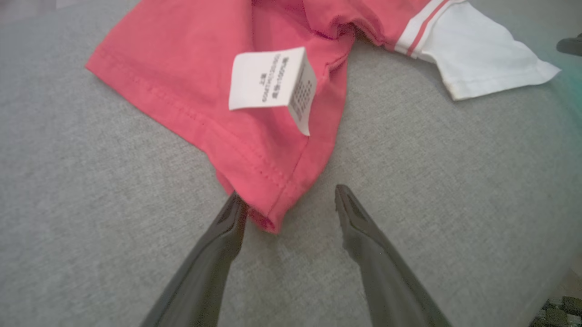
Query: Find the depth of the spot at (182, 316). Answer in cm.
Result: 5.5 centimeters
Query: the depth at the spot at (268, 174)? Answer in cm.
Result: 8.6 centimeters
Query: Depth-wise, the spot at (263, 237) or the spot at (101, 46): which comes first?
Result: the spot at (263, 237)
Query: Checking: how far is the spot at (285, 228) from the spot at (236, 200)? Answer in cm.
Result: 2.8 centimeters
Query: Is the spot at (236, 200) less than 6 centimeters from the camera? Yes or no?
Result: no
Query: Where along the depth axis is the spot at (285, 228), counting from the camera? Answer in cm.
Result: 10.5 centimeters
